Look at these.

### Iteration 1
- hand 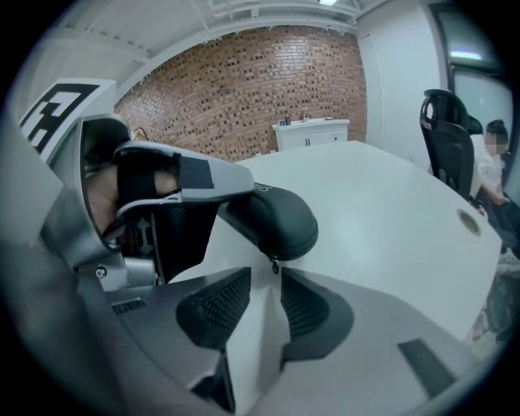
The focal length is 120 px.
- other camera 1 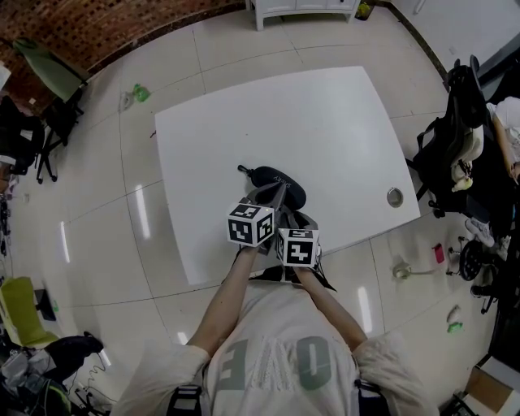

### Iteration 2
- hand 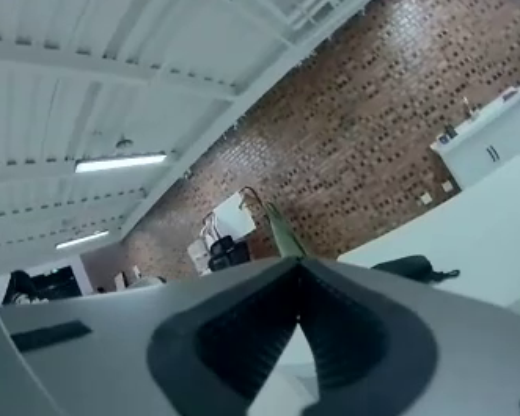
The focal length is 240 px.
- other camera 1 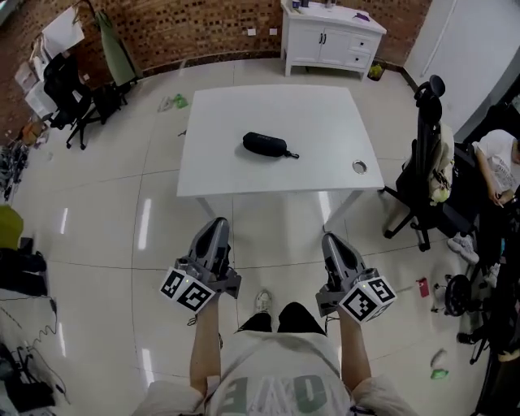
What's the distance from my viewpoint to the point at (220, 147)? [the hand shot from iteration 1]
About 6.0 ft from the camera.

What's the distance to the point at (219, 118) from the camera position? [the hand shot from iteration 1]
The camera is 5.0 ft from the point at (219, 118).

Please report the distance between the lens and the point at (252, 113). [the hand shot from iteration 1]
5.1 ft, roughly.

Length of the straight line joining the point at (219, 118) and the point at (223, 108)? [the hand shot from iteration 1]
0.5 ft or so.

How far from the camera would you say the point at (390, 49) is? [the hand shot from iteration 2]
5.8 ft from the camera.

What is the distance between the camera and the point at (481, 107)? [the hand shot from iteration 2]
I'd say 4.8 ft.

